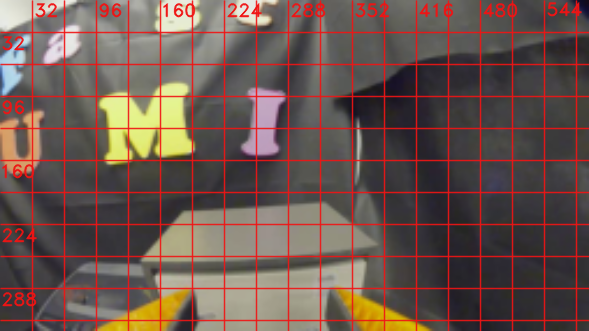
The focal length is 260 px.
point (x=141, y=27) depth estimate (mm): 795
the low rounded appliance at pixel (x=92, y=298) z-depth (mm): 457
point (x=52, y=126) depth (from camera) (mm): 718
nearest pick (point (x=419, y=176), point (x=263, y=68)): point (x=419, y=176)
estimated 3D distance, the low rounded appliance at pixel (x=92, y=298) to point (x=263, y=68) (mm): 1064
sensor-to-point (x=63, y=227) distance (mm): 758
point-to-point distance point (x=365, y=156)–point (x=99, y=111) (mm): 1039
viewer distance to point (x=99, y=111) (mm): 785
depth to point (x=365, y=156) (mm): 952
